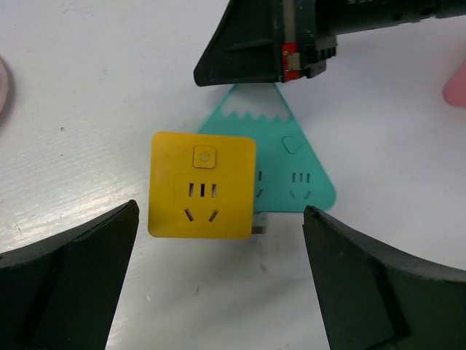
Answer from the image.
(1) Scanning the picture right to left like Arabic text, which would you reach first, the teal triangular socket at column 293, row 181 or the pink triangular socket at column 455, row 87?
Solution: the pink triangular socket
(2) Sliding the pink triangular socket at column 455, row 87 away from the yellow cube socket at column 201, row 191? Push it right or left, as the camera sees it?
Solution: right
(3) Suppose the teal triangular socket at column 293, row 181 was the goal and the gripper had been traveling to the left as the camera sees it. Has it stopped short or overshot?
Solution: overshot
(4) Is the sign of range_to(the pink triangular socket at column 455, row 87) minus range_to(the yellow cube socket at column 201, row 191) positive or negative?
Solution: positive
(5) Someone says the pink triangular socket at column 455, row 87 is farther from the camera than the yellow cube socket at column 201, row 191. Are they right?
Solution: yes
